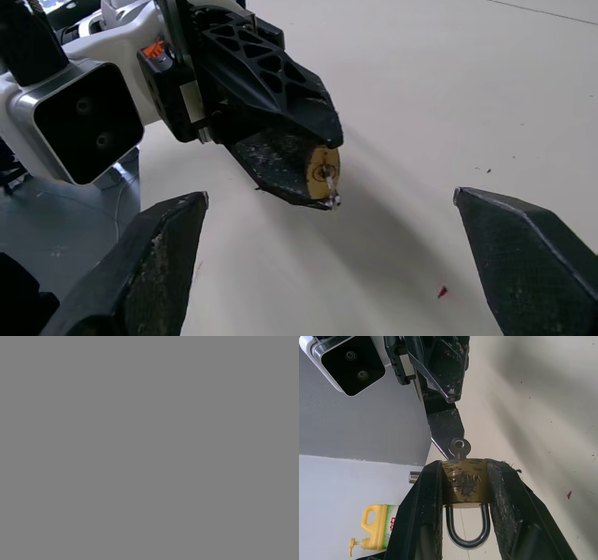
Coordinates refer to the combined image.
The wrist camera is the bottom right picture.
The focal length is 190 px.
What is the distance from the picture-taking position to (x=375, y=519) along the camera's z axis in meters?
0.528

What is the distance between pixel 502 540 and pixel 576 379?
0.425 feet

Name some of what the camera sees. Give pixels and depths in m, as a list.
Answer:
- brass padlock (465,485): 0.088 m

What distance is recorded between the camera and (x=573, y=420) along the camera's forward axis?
13.4 centimetres

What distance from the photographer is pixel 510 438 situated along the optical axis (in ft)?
0.696

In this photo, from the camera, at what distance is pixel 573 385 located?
0.448 ft

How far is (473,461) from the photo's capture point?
93mm

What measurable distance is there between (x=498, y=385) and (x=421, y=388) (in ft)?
0.462

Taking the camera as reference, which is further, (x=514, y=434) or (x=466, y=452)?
(x=514, y=434)

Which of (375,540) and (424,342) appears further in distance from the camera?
(375,540)

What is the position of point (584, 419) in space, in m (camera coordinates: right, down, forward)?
(0.095, -0.021, 0.127)

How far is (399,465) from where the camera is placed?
0.811m

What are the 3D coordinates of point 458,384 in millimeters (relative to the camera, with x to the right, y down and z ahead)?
(5, -29, 83)

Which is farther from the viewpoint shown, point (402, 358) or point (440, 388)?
point (402, 358)

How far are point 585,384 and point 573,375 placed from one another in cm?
1.4

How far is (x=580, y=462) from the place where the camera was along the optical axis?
127 millimetres

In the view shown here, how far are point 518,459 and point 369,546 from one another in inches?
18.09

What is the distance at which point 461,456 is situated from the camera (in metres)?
0.110
